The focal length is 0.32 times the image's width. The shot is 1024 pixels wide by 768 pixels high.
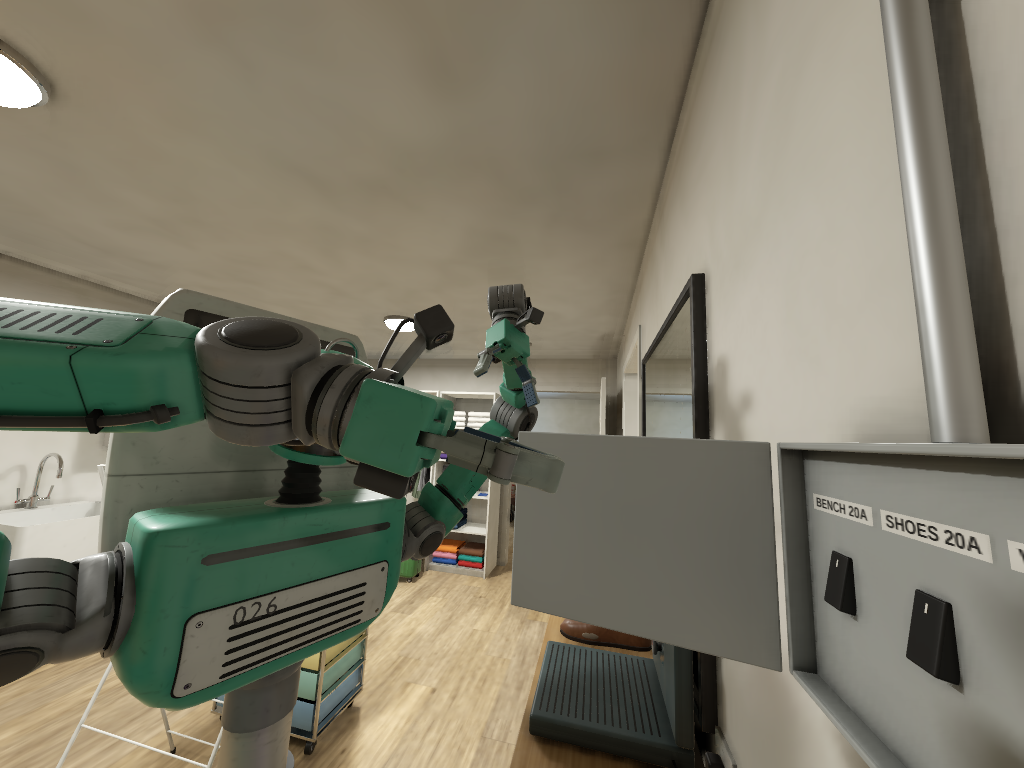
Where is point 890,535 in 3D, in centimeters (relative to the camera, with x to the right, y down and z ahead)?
(24.7, 9.9, 23.5)

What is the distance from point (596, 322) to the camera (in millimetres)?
2971

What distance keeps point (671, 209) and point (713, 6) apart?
479 mm

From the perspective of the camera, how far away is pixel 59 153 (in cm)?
135.4

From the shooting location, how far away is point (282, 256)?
6.856 feet

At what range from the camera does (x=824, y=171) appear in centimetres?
37.6

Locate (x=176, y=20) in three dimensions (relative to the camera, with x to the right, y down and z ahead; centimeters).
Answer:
(-82.3, -89.1, 88.3)

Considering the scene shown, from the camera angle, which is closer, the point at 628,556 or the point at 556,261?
the point at 628,556

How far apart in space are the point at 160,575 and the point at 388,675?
2.349 m

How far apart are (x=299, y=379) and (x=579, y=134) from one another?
1.267 meters

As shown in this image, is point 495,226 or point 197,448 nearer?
point 197,448

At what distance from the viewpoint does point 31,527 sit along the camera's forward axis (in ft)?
6.469

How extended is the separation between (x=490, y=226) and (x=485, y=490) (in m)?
3.310

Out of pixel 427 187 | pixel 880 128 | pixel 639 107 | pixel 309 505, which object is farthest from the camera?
pixel 427 187

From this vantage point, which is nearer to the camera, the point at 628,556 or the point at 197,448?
the point at 628,556

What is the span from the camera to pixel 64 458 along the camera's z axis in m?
2.516

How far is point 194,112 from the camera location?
1144 millimetres

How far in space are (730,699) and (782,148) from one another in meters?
0.848

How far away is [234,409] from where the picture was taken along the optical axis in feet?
0.769

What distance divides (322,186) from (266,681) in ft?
5.261

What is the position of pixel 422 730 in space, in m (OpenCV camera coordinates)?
(-0.447, 1.731, 1.799)

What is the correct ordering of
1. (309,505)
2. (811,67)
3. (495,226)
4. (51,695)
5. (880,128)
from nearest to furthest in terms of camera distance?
(880,128) → (811,67) → (309,505) → (495,226) → (51,695)

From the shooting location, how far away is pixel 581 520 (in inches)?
15.73
